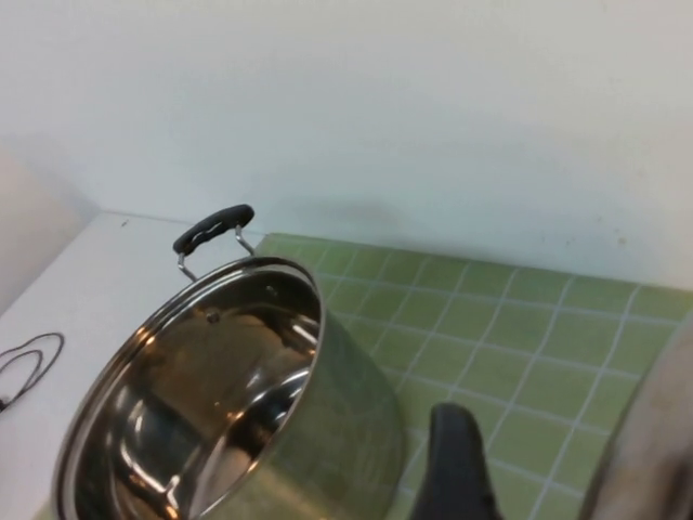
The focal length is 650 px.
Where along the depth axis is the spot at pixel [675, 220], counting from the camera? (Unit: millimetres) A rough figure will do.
The depth is 402mm.
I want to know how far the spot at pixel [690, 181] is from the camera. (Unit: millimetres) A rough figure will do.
I'd say 374mm.
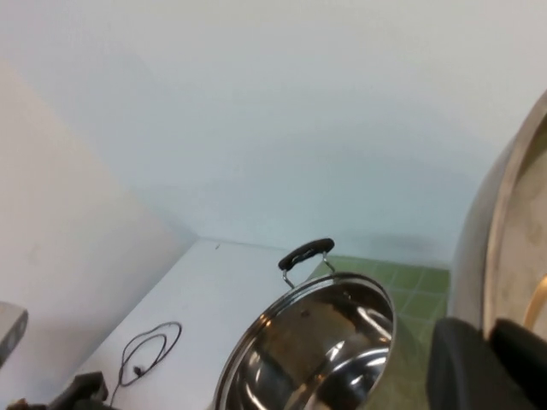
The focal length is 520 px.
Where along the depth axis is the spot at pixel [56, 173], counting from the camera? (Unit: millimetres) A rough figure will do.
The depth is 1323mm.
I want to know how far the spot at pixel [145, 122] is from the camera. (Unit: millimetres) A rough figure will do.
I'd say 1011mm.
